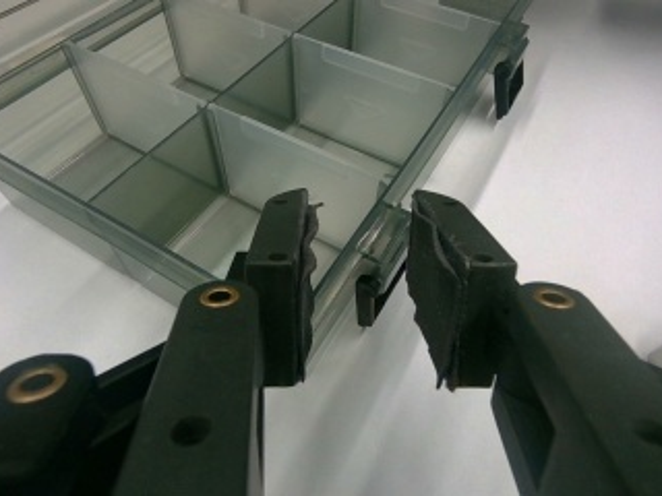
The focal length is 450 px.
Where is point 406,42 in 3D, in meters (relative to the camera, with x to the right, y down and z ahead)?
(0.033, -0.089, 0.195)

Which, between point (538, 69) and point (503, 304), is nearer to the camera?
point (503, 304)

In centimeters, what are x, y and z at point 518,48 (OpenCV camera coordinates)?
(7.9, -8.4, 18.9)

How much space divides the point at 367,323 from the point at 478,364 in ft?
0.17

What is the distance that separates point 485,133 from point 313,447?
15.2 centimetres

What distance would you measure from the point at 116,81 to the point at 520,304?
149 millimetres

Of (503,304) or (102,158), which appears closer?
(503,304)

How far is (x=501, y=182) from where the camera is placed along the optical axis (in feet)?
0.60

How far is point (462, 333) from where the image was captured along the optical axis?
0.271 feet

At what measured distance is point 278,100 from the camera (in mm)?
173

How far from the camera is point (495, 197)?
0.18m

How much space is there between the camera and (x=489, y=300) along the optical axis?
0.08 meters

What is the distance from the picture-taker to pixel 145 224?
139 millimetres

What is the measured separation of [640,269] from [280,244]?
0.463 feet

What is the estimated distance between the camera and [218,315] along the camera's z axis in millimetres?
68

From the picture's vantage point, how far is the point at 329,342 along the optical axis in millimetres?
138

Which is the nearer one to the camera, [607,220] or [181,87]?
[607,220]

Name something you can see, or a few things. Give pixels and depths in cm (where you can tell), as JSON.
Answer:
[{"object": "smoky clear compartment box", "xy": [203, 156]}, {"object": "black latch", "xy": [371, 296], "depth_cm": 11.9}]
